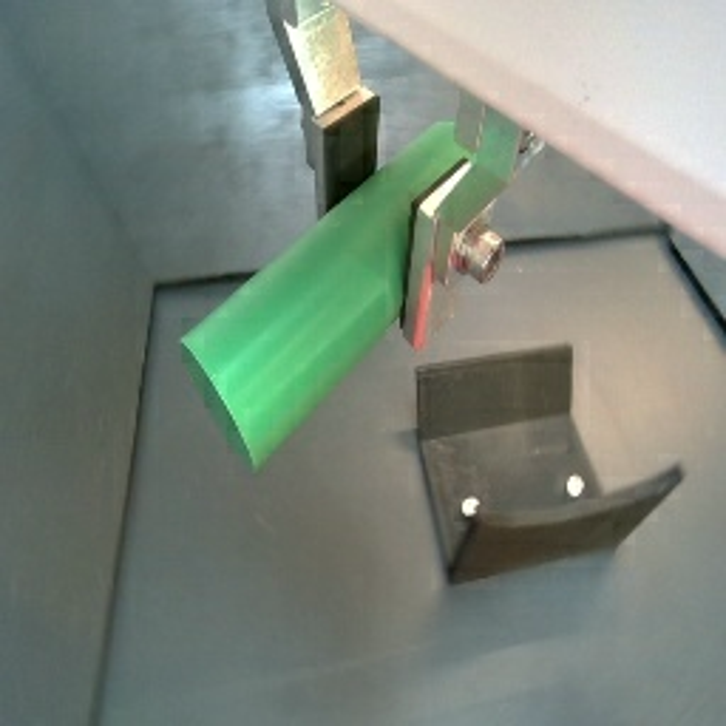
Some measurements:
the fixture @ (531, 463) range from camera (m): 0.317
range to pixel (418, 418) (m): 0.323
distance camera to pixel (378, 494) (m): 0.310
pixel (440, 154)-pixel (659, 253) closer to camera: pixel (440, 154)
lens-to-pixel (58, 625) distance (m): 0.239
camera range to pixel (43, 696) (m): 0.224
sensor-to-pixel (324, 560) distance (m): 0.288
